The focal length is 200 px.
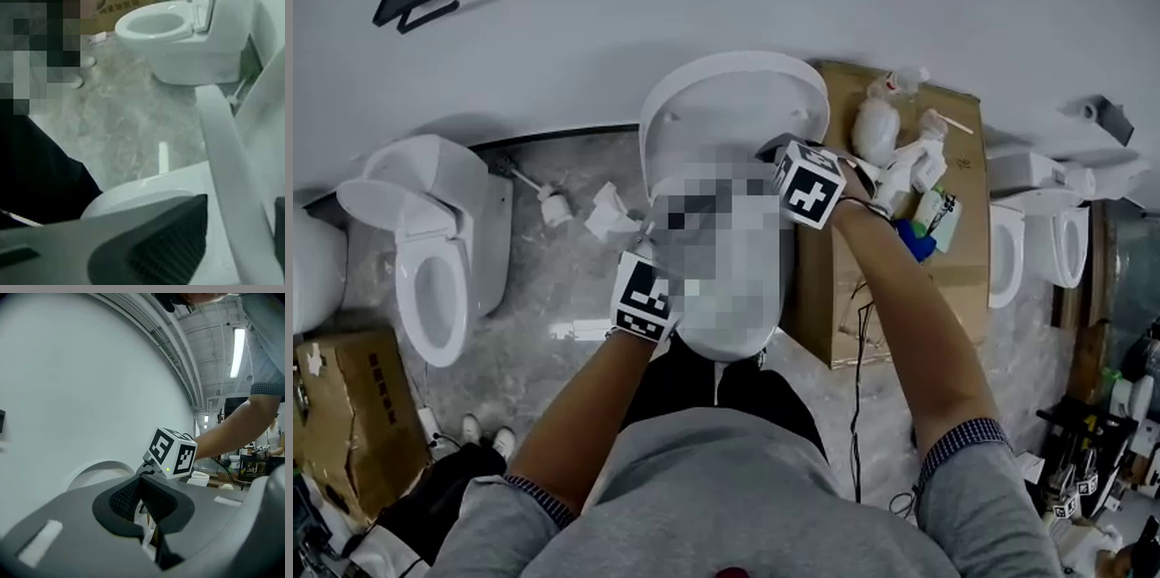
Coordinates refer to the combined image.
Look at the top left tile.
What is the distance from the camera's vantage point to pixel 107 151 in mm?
1196

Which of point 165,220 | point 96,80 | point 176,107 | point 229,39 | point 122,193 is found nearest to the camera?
point 165,220

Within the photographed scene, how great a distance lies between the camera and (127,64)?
1443 millimetres

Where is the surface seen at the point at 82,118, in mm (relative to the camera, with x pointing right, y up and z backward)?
(-374, 138, -1355)

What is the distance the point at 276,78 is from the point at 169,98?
39.28 inches

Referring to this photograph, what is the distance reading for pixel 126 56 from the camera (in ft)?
4.865

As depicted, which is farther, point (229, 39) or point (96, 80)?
point (96, 80)

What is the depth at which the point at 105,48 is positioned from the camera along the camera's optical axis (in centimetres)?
159.7

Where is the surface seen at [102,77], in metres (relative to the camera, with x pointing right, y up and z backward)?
(-0.295, 0.437, -1.459)

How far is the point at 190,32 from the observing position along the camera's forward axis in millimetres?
872

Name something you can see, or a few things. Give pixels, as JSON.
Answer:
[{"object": "bowl", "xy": [139, 202]}, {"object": "seat", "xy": [221, 141]}]

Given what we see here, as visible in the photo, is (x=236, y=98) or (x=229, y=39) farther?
(x=236, y=98)

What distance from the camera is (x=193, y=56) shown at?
40.03 inches

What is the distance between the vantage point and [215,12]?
2.310 feet

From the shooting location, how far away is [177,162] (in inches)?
40.46

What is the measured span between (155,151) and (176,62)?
499 millimetres

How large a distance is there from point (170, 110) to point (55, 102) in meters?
0.836

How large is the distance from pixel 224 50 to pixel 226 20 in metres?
0.181
